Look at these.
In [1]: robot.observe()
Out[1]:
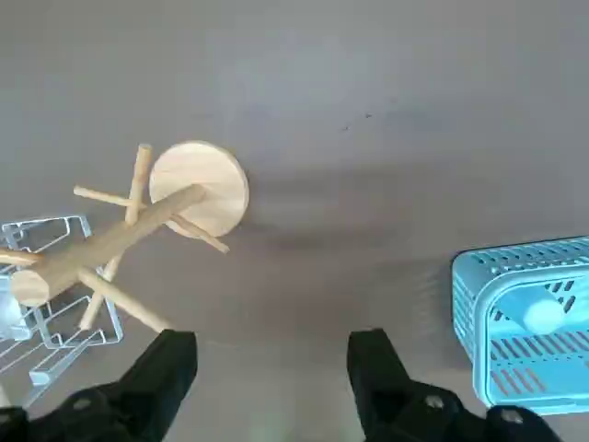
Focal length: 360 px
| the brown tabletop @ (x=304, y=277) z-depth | 57.9 centimeters |
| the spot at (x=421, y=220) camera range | 54.6 centimeters |
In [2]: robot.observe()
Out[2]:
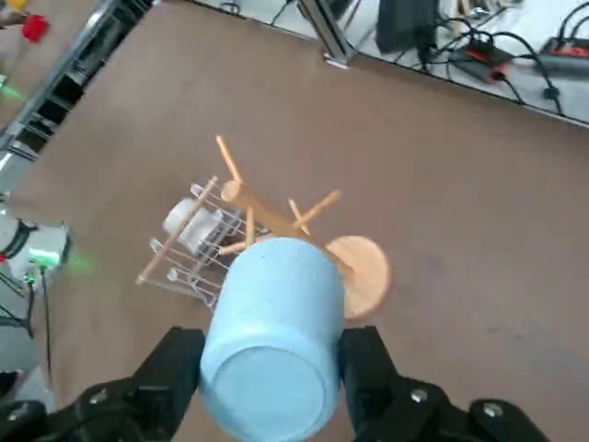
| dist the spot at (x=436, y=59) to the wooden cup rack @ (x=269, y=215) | 55.3 centimeters |
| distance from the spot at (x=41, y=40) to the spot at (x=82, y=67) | 44.5 centimeters |
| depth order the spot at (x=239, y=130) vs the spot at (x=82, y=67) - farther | the spot at (x=82, y=67) |
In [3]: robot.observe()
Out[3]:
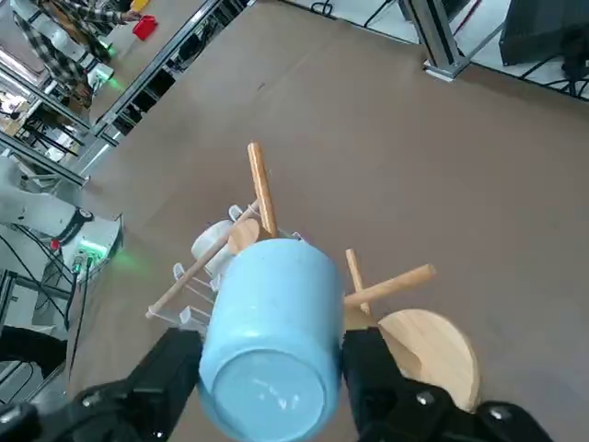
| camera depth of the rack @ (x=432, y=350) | 43.8 centimeters |
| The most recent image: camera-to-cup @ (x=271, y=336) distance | 11.5 centimeters |
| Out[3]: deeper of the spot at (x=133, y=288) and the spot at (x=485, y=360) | the spot at (x=133, y=288) |
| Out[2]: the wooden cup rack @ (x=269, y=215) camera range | 41.8 centimeters |
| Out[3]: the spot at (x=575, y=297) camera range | 39.0 centimeters |
